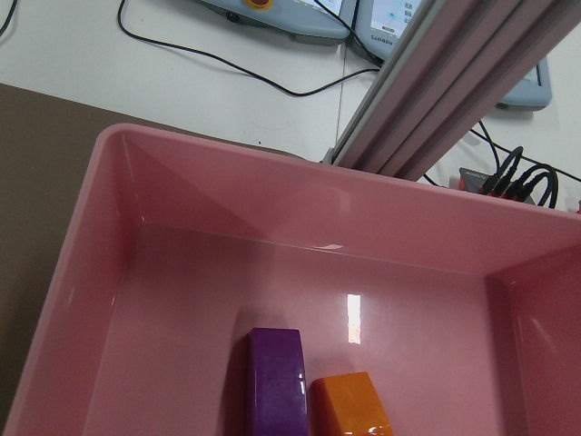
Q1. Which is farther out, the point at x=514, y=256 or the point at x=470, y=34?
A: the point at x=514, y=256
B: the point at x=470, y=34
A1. A

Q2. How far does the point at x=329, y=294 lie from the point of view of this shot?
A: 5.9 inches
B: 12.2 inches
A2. B

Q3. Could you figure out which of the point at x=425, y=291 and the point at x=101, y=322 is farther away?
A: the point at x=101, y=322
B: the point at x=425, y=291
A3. B

